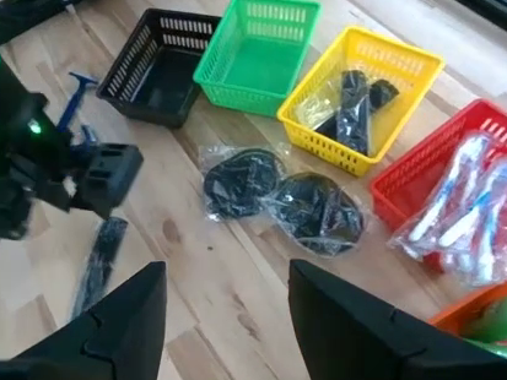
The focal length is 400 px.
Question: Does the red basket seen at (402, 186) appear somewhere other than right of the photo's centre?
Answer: No.

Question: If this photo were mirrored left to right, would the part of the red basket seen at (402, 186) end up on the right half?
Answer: No.

